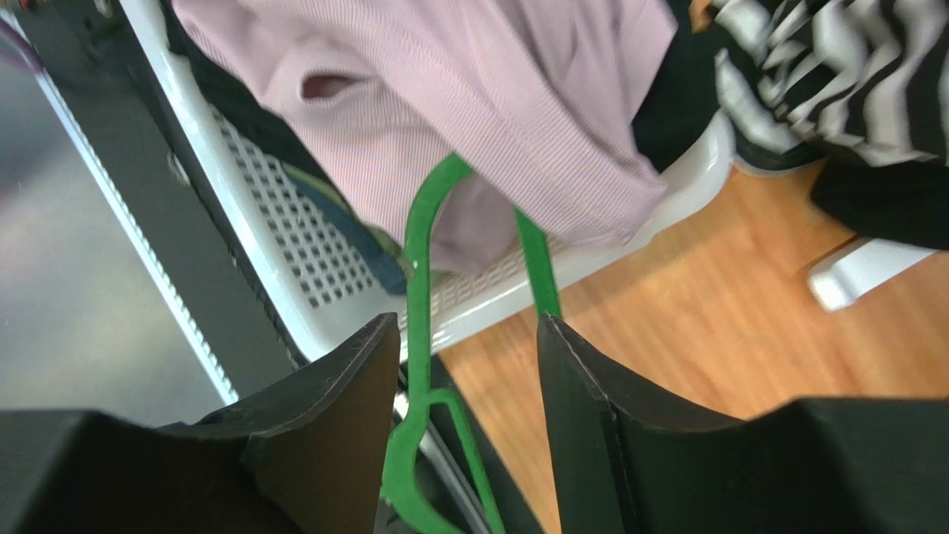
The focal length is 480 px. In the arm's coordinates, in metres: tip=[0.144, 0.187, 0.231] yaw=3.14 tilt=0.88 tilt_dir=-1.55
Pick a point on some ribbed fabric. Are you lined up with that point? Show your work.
Ribbed fabric: pixel (403, 82)
Spot straight below the gripper: (475, 296)
Gap right in the picture ≈ -0.030 m
Gap up in the picture ≈ 0.100 m
Picture right, in the arm's axes = (cos(yaw), sin(yaw)) = (cos(3.14), sin(3.14)) = (-1.000, 0.002)
Picture up, in the arm's axes = (-sin(yaw), cos(yaw)) = (-0.002, -1.000)
Move = gap right · picture right + gap up · picture up = -0.030 · (-1.000, 0.002) + 0.100 · (-0.002, -1.000) = (0.030, -0.100) m
Target = tip + move = (0.144, 0.187) + (0.030, -0.100) = (0.174, 0.087) m
Distance to move = √(0.030² + (-0.100)²) = 0.104 m
Lined up (within 0.02 m)? 0.104 ≥ 0.02, so no
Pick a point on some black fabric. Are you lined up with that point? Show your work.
Black fabric: pixel (887, 201)
Spot straight below the gripper: (475, 296)
Gap right in the picture ≈ 0.229 m
Gap up in the picture ≈ 0.050 m
Picture right, in the arm's axes = (cos(yaw), sin(yaw)) = (cos(3.14), sin(3.14)) = (-1.000, 0.002)
Picture up, in the arm's axes = (-sin(yaw), cos(yaw)) = (-0.002, -1.000)
Move = gap right · picture right + gap up · picture up = 0.229 · (-1.000, 0.002) + 0.050 · (-0.002, -1.000) = (-0.229, -0.050) m
Target = tip + move = (0.144, 0.187) + (-0.229, -0.050) = (-0.085, 0.137) m
Distance to move = √((-0.229)² + (-0.050)²) = 0.234 m
Lined up (within 0.02 m)? 0.234 ≥ 0.02, so no
